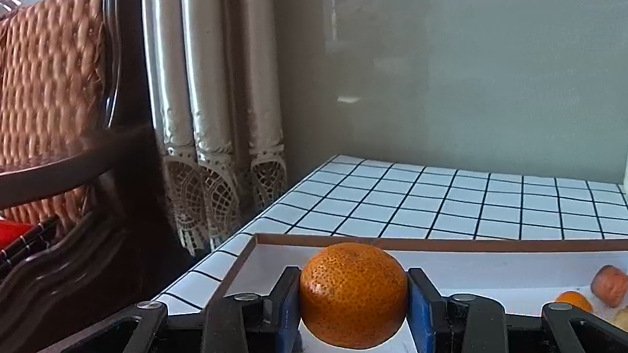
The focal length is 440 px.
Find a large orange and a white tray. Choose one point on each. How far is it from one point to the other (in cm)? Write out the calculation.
Large orange: pixel (349, 287), depth: about 12.9 cm
White tray: pixel (443, 248), depth: about 34.3 cm
Offset across the image: about 7.7 cm
Depth offset = 34.3 - 12.9 = 21.4 cm
Distance = sqrt(offset across the image^2 + depth offset^2) = sqrt(7.7^2 + 21.4^2) = 22.7 cm
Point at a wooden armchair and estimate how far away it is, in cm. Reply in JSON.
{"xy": [32, 120], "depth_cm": 73.6}
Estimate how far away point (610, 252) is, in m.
0.321
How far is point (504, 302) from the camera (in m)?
0.329
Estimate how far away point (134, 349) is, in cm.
7.3
